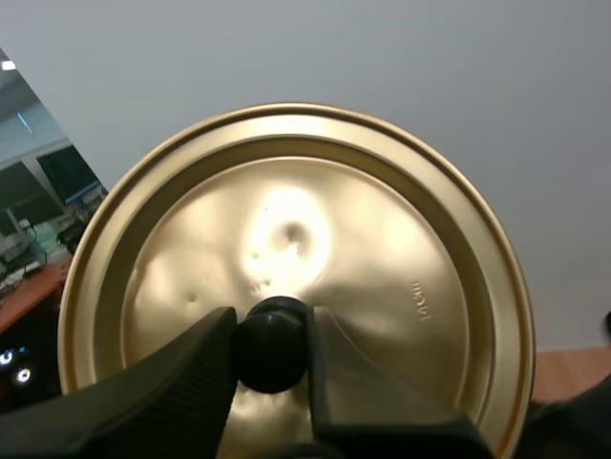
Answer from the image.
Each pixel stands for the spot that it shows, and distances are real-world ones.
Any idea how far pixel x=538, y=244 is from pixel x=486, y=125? about 16.7 cm
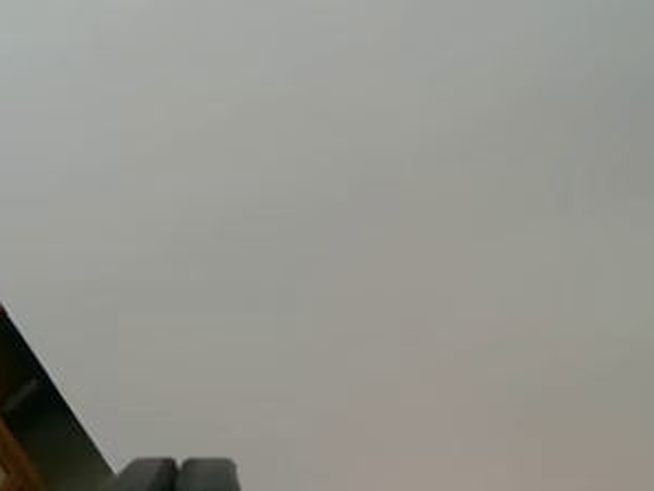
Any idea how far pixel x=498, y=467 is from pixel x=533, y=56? about 26.2 cm
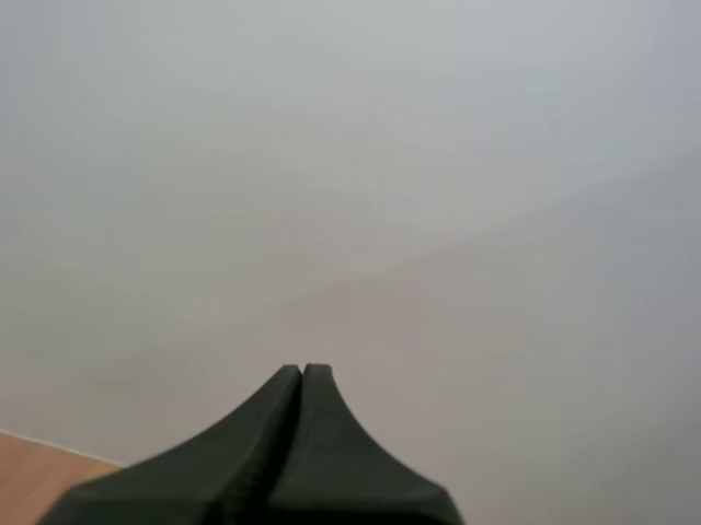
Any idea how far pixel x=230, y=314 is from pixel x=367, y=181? about 17.5 cm
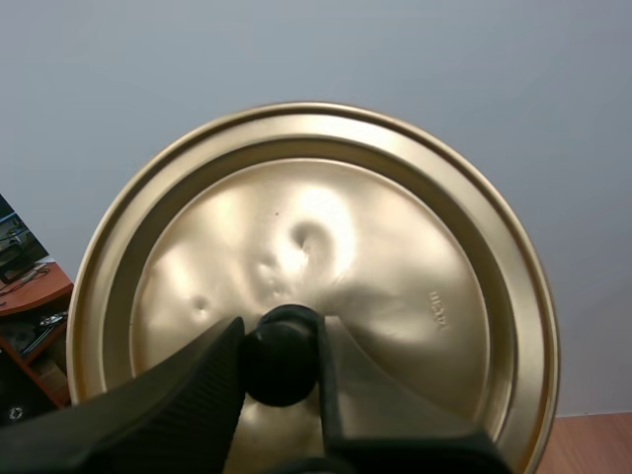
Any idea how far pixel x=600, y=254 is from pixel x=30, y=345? about 242.4 cm
